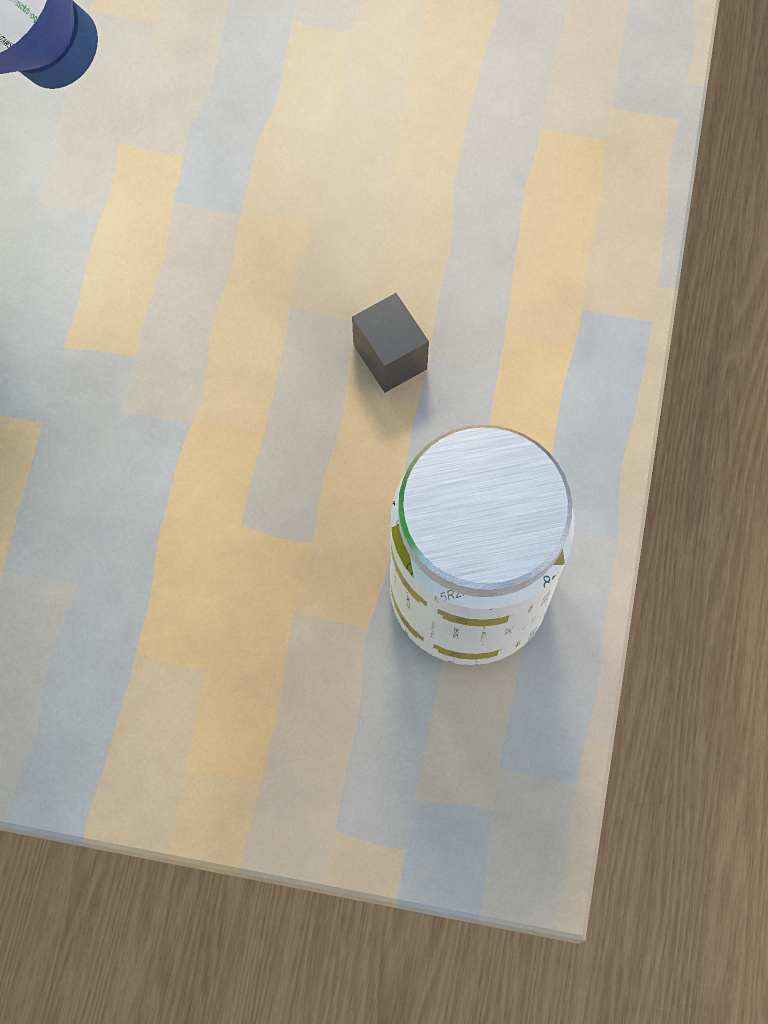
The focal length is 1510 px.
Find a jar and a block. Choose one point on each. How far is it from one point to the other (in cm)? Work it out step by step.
Jar: at (478, 543), depth ≈ 57.9 cm
Block: at (390, 342), depth ≈ 70.7 cm
Gap in the image plane ≈ 9.7 cm
Depth gap = 70.7 - 57.9 = 12.8 cm
Total distance = sqrt(gap in the image plane^2 + depth gap^2) = sqrt(9.7^2 + 12.8^2) = 16.1 cm
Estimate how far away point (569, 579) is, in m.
0.704
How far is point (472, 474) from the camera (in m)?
0.588
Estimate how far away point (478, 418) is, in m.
0.730
